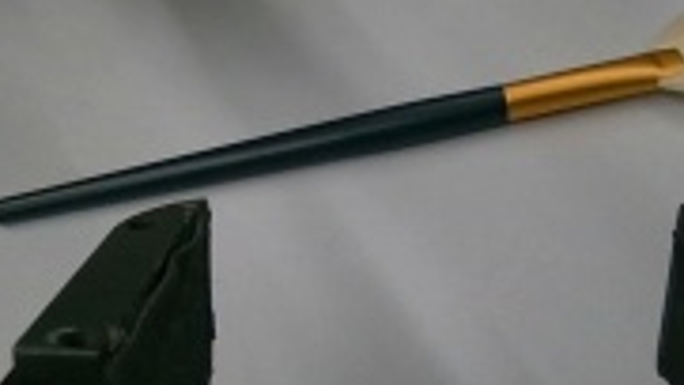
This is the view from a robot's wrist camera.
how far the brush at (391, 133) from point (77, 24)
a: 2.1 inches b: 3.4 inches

b

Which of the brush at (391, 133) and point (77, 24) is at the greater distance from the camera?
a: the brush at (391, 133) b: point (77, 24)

b

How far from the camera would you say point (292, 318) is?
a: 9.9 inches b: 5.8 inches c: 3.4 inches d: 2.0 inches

b

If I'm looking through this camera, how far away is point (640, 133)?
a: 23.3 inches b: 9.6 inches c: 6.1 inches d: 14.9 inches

c

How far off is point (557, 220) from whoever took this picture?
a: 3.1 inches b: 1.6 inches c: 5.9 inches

c

